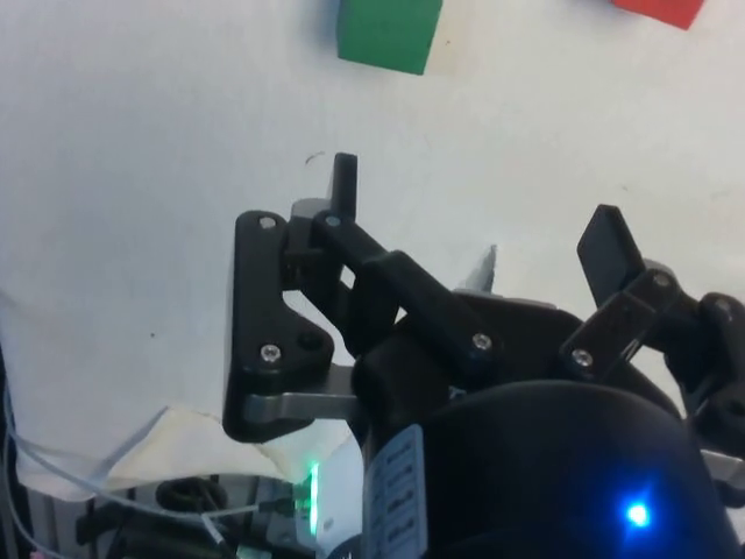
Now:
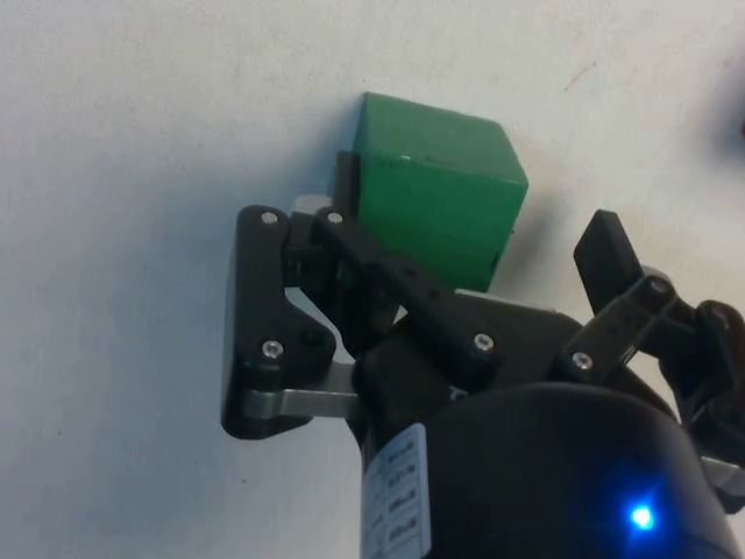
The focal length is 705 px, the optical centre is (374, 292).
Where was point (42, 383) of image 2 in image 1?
[137, 141]
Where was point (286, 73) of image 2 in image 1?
out of view
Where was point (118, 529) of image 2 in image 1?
[177, 263]
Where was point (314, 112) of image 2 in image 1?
out of view
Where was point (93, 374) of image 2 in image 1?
[171, 136]
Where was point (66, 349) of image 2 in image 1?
[155, 116]
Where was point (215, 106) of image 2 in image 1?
out of view
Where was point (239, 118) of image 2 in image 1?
out of view
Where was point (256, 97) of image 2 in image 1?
out of view
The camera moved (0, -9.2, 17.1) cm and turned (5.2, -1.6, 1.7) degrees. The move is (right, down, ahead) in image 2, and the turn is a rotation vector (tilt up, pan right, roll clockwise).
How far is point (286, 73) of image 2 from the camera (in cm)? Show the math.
Match in image 1: out of view, so can't triangulate
Estimated depth: about 24.2 cm
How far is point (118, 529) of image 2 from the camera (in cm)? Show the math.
Match in image 1: (177, 263)
Lens distortion: small
Corrected for the turn = (177, 263) rotated by (-5.2, 1.6, -1.7) degrees = (198, 333)
Disparity in y = 333 - 529 = -196 px
Pixels from centre = 333 - 292 = 41 px
Depth = (focal length * move down - pixels from centre * move ahead) / disparity = (705 * (-9.2) - 41 * 17.1) / (-196) = (-6486 - 701.1) / (-196) = -7187.1 / (-196) = 36.7 cm
